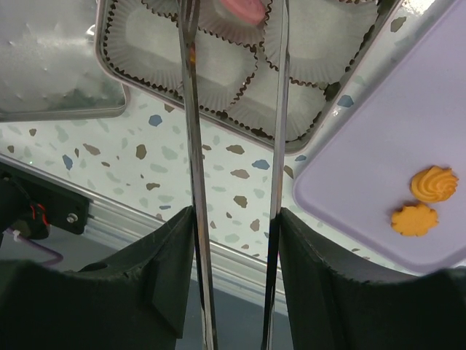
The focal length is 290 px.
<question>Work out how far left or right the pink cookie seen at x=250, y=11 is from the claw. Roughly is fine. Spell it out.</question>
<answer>nine millimetres to the right</answer>
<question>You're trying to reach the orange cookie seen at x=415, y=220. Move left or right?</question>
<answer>right</answer>
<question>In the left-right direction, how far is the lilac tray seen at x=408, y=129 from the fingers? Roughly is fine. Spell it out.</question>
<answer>one hundred fifty-eight millimetres to the right</answer>
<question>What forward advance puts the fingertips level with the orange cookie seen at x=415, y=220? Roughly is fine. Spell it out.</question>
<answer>seventy-eight millimetres</answer>
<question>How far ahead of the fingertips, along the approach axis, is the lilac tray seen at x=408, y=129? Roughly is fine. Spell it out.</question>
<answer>one hundred twenty-two millimetres</answer>
